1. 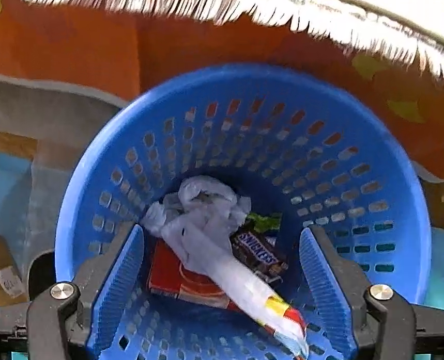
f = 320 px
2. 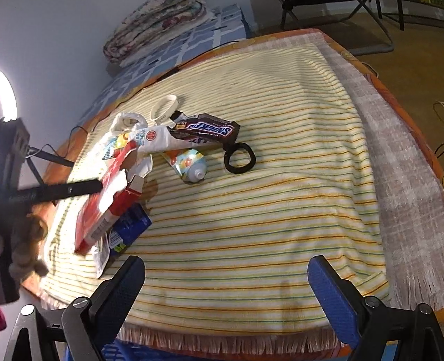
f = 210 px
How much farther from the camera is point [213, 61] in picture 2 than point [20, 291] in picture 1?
6.9 cm
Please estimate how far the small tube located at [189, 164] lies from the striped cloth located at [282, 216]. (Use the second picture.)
about 12.6 cm
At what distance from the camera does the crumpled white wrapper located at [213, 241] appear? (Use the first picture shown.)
about 36.3 cm
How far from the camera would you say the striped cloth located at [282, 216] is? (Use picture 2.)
about 17.8 cm
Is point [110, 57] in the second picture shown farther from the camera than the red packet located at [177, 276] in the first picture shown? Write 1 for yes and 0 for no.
1
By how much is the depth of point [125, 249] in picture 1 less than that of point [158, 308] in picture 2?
7.4 cm
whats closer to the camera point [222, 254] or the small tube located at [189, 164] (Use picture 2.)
point [222, 254]
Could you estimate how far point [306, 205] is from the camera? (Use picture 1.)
about 35.8 cm
